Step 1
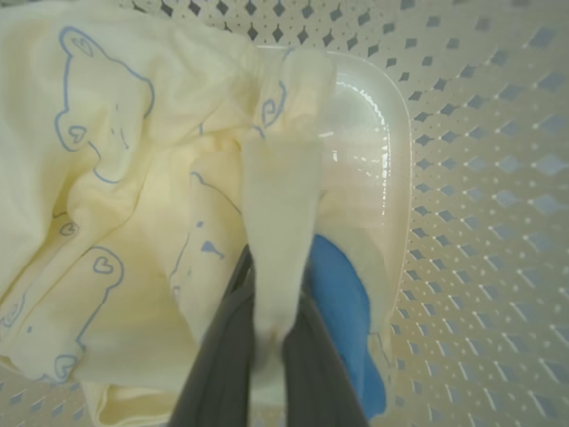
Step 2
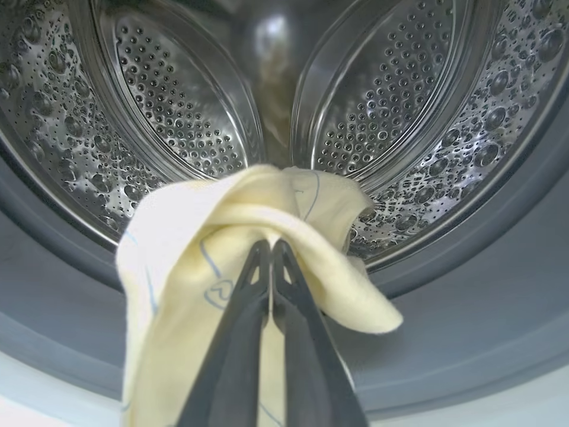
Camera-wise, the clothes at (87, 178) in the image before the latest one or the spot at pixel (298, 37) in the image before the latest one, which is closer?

spot at pixel (298, 37) in the image before the latest one

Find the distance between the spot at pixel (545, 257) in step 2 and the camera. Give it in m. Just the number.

0.123

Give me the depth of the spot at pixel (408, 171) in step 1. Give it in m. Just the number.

0.140

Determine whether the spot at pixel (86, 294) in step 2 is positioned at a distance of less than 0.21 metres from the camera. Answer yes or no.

Yes

